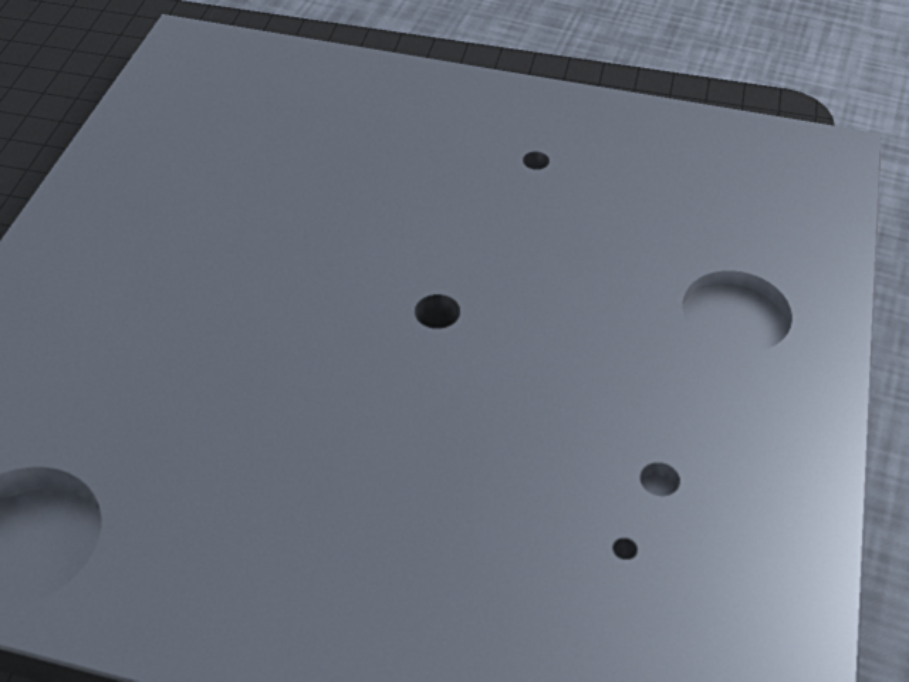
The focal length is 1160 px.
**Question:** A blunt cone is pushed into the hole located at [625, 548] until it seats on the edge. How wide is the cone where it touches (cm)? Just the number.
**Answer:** 0.5

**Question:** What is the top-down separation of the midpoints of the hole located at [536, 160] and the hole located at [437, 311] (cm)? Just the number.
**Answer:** 5.3

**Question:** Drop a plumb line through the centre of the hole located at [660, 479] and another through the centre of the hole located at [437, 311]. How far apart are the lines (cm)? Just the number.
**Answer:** 6.0

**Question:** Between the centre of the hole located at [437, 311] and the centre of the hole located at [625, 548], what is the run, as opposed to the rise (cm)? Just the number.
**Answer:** 6.7

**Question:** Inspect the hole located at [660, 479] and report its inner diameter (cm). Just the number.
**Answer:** 0.8

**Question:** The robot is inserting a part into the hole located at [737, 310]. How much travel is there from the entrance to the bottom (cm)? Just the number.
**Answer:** 0.4

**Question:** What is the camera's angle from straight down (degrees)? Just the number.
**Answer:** 40

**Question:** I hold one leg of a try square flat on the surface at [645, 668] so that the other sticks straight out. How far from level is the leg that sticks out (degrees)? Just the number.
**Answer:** 90

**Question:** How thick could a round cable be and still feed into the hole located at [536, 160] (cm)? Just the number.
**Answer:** 0.7

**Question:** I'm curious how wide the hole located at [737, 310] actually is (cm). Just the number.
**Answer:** 2.3

